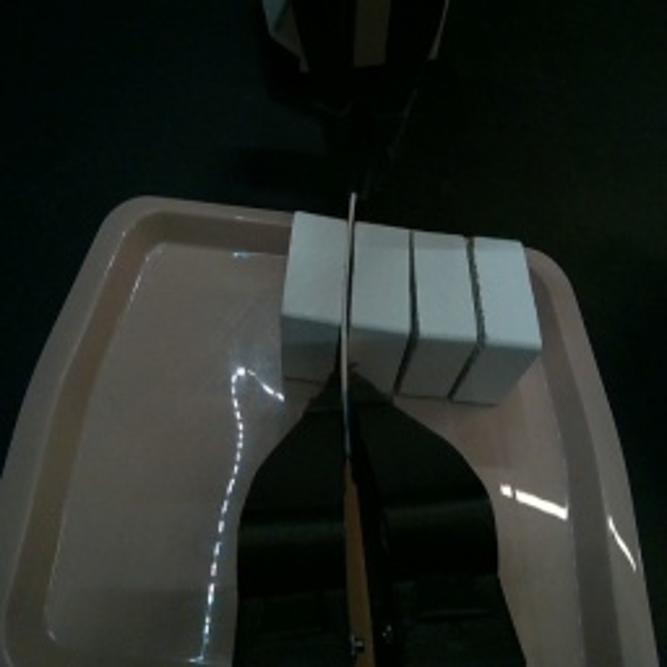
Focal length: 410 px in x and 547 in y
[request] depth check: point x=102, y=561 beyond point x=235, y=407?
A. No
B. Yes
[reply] A
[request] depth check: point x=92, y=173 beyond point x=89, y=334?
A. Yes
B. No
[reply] A
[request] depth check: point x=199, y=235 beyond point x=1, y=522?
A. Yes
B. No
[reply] A
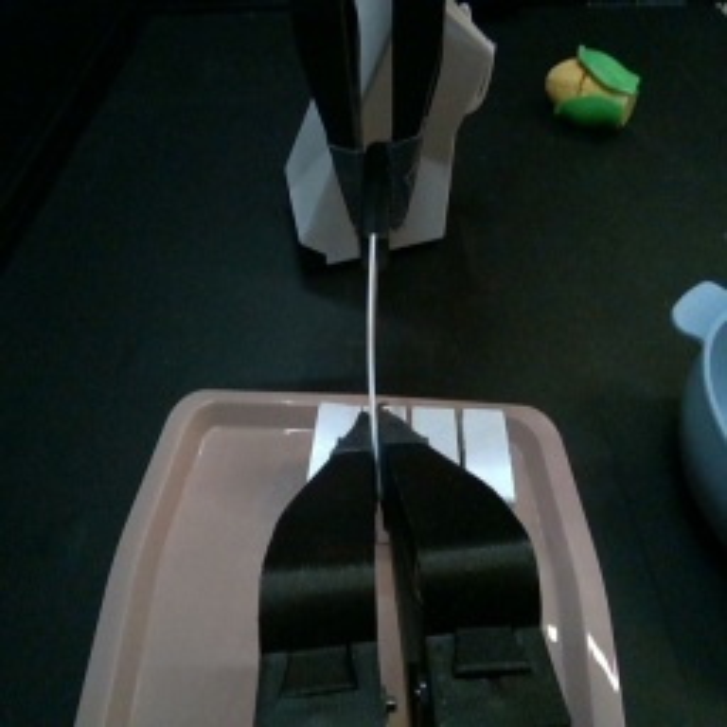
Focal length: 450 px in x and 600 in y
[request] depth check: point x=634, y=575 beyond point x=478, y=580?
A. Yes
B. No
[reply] A
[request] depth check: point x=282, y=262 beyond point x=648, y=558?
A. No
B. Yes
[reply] B
